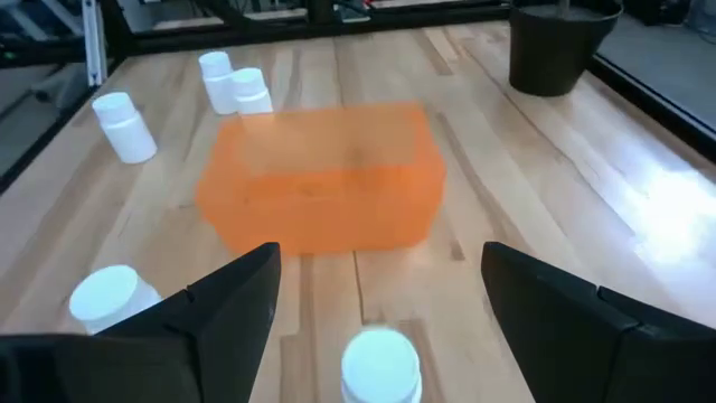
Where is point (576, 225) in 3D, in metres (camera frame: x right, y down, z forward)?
(0.191, 0.021, 0.313)

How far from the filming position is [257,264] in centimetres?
9.1

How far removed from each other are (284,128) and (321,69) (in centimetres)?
25.4

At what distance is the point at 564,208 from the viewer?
12.92 inches

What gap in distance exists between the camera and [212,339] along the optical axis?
0.222 feet

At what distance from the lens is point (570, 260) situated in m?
0.288

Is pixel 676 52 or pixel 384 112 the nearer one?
pixel 384 112

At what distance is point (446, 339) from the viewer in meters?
0.246

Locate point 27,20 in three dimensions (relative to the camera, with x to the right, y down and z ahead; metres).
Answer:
(-1.924, -1.056, 2.116)

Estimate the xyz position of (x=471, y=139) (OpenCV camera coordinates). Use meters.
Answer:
(0.130, -0.070, 0.411)

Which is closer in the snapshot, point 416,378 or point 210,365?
point 210,365

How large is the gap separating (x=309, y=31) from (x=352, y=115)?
15.33 inches

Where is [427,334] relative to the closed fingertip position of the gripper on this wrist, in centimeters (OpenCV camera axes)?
(3.9, 7.3, 14.1)

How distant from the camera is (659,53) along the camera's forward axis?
254.2 centimetres

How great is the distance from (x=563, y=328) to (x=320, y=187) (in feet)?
0.999

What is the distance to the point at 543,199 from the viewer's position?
0.338 meters

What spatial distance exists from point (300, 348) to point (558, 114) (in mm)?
399

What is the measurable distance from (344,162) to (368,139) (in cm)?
3.7

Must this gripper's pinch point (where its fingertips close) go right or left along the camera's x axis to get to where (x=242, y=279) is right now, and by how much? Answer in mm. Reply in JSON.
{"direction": "left", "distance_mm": 36}

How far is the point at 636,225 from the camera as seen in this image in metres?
0.310

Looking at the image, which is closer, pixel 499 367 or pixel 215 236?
pixel 499 367

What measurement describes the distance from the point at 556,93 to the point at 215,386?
1.698 feet

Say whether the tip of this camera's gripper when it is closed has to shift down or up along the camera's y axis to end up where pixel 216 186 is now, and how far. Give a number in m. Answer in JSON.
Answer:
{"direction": "up", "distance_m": 0.031}

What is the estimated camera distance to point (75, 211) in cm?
35.9

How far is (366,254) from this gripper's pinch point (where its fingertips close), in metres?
0.195

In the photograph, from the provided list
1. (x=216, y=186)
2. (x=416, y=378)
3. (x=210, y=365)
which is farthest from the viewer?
(x=216, y=186)

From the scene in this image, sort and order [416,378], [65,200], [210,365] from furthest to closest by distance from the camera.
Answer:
[65,200]
[416,378]
[210,365]
